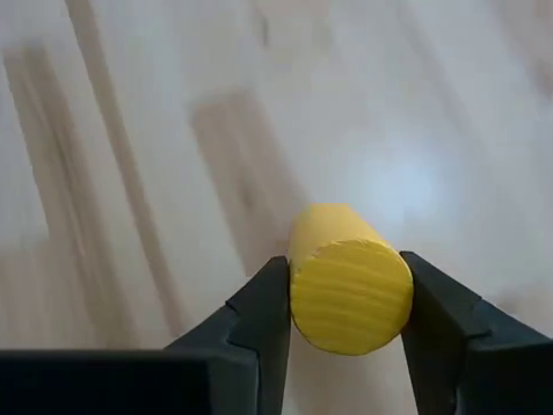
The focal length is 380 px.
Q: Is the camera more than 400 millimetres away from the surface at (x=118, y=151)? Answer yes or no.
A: No
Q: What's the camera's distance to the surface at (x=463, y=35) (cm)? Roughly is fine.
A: 20 centimetres
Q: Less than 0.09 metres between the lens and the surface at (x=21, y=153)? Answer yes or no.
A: No
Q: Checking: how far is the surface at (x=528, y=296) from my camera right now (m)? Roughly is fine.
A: 0.17 metres
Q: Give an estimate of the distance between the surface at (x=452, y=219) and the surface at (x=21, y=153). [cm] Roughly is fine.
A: 23 centimetres
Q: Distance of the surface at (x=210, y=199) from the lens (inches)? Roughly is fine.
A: 8 inches
